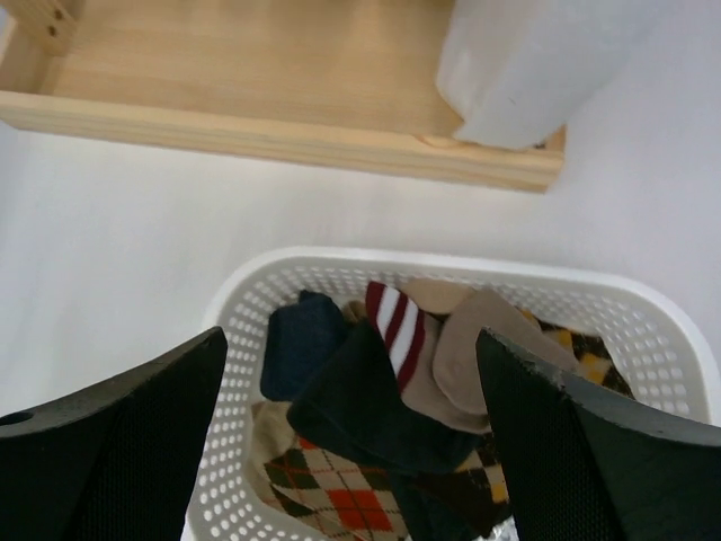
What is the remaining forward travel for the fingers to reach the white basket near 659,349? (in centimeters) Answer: 8.0 centimeters
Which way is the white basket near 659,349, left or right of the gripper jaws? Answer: Right
